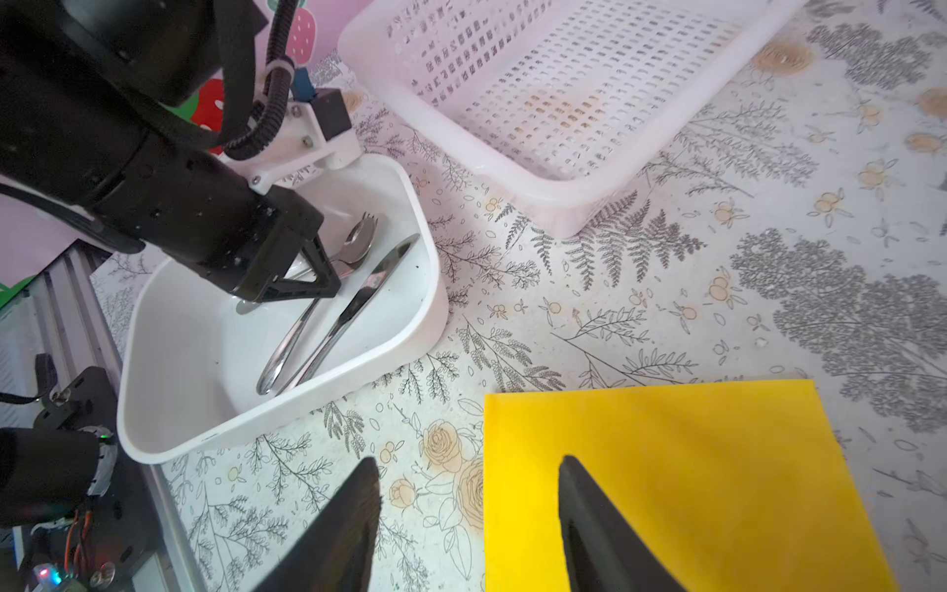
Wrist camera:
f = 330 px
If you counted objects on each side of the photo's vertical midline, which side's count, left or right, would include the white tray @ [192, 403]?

left

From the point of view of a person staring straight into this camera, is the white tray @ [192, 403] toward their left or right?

right

